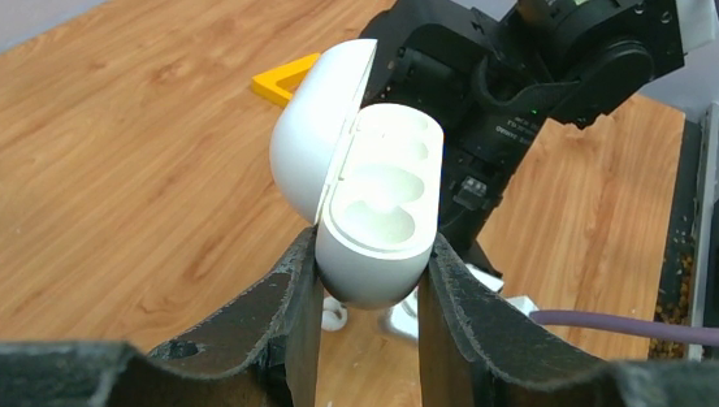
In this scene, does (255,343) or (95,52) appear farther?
(95,52)

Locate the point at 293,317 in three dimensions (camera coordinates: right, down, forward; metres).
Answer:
(-0.011, 0.018, 0.092)

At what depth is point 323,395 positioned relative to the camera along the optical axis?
1.363 ft

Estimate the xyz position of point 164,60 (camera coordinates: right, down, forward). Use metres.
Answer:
(-0.221, -0.163, 0.636)

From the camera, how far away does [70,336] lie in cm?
41.6

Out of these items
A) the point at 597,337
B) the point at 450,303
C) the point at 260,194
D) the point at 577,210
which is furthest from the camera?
the point at 577,210

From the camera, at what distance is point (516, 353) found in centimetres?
7.7

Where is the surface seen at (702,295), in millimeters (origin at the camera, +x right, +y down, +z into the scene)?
(327, 88, 526)

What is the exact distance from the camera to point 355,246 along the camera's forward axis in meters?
0.110

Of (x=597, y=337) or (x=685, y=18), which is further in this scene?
(x=597, y=337)

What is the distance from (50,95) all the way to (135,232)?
202 mm

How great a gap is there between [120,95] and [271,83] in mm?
156

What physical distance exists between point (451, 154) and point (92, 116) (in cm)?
40.3

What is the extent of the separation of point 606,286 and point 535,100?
304mm

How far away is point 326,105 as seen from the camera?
0.117m

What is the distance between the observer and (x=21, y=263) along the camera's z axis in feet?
1.468

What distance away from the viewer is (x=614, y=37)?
26.3cm

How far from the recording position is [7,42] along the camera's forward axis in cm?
60.6

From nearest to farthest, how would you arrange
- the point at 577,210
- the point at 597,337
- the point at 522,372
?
the point at 522,372, the point at 597,337, the point at 577,210

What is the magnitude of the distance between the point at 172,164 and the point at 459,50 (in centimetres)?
34.9

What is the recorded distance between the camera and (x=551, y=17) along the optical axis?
277 millimetres

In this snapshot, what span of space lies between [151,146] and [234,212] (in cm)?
11.5

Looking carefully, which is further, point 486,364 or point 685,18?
point 685,18
